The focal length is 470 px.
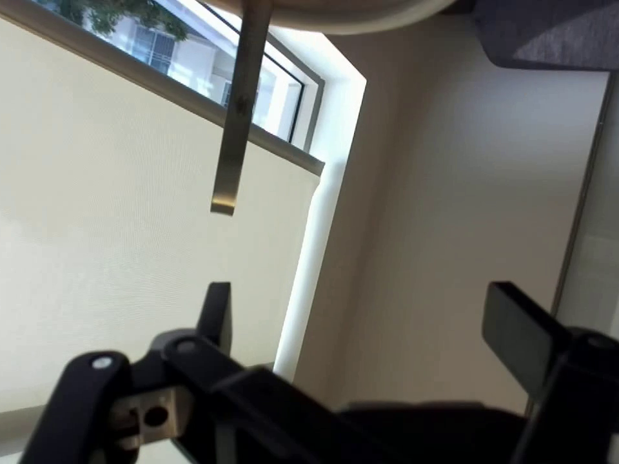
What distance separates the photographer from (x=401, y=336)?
1385 millimetres

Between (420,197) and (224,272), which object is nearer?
(224,272)

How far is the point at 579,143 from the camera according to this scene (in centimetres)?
123.2

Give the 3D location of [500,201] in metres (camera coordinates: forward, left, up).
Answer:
(1.305, -0.503, 0.081)

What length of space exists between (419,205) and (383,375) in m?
0.504

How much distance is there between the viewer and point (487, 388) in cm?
127.0

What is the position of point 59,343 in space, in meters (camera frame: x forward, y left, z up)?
(0.753, 0.414, -0.185)

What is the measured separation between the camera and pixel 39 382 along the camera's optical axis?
74.0 cm

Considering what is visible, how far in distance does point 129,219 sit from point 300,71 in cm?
62.8

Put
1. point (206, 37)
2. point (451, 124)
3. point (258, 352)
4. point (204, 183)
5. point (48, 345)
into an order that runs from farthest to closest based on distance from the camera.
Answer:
point (451, 124)
point (258, 352)
point (206, 37)
point (204, 183)
point (48, 345)

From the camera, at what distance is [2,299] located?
2.155ft

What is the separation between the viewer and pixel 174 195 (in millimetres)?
875

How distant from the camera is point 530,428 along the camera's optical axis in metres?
0.082

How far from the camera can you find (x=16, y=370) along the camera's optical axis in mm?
704

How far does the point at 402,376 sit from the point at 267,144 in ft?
2.531

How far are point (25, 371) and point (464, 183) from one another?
113.9cm

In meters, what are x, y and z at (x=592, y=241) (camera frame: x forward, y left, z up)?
(1.214, -0.686, -0.023)

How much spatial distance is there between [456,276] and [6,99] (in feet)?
3.705

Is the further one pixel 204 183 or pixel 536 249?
pixel 536 249

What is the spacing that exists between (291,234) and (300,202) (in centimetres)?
8.7

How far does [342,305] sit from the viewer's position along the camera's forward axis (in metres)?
1.407

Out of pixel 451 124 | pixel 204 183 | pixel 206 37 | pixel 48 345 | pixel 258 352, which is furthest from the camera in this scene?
pixel 451 124
